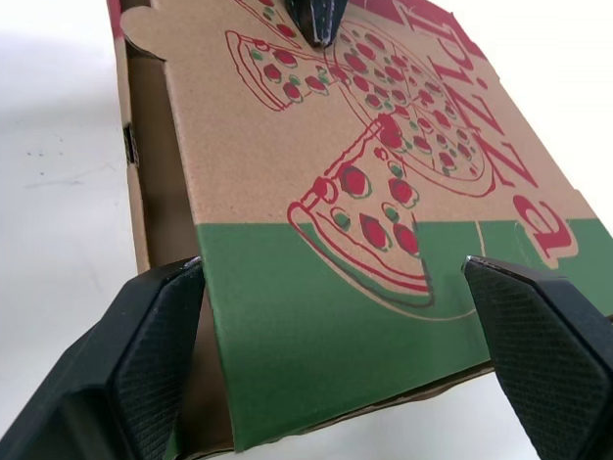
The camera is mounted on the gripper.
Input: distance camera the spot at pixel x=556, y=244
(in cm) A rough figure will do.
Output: 16 centimetres
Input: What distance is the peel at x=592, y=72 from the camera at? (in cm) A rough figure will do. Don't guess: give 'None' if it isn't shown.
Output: None
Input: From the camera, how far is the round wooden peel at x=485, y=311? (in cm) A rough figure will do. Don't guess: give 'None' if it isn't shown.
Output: None
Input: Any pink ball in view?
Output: No
